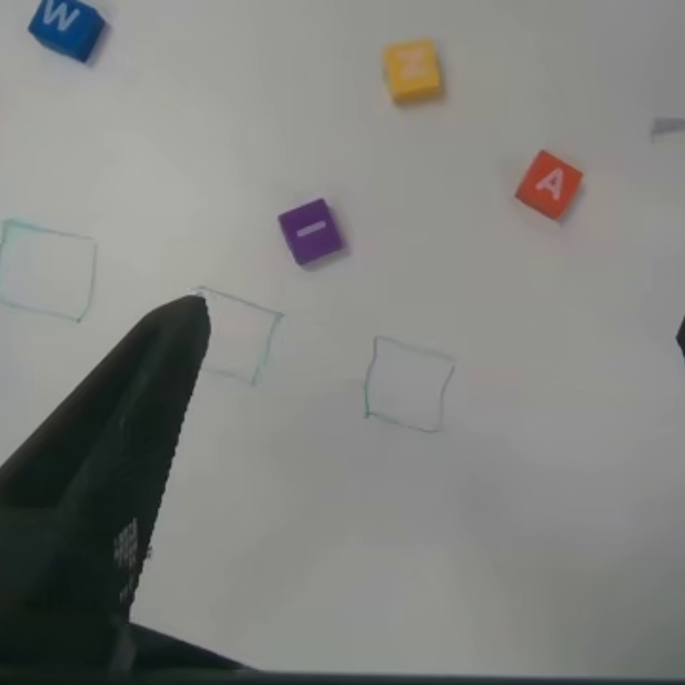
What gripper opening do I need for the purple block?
3 cm.
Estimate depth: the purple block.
36 cm.
